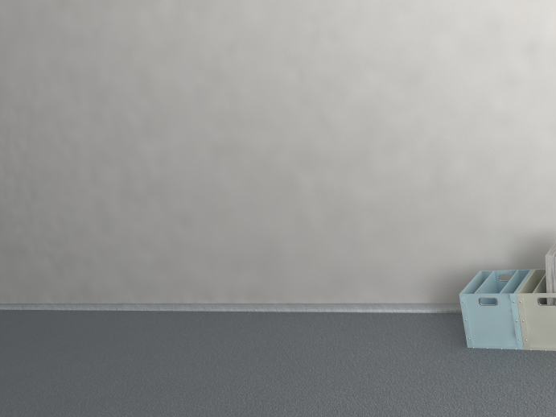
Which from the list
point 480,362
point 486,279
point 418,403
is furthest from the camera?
point 486,279

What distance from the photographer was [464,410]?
79.8 inches

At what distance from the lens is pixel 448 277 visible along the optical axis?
9.15 feet

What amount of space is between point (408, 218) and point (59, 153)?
6.38ft

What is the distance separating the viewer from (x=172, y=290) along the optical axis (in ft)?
11.7

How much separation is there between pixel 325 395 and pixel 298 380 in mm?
179

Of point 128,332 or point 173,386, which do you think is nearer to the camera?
point 173,386

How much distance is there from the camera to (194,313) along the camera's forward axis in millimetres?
3456

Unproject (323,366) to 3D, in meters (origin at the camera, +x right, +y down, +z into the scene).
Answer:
(0.16, 0.56, 2.52)

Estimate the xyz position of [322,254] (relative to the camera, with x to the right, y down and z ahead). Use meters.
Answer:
(0.19, 0.20, 3.06)

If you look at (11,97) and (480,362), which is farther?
(11,97)

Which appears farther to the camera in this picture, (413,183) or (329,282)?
(329,282)

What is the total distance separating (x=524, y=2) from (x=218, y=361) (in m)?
1.68

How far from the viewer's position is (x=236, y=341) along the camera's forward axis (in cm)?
295

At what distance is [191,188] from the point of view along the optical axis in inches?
132

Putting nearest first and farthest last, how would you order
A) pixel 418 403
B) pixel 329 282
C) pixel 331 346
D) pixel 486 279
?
pixel 418 403 < pixel 486 279 < pixel 331 346 < pixel 329 282

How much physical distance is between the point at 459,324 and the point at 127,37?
1.95m

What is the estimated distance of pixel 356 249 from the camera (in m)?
2.97

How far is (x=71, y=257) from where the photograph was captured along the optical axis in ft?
12.9

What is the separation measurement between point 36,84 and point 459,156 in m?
2.24

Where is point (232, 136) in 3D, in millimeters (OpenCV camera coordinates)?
(-199, -316, 3144)

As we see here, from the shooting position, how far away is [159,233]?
352cm

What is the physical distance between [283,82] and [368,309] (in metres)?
1.00
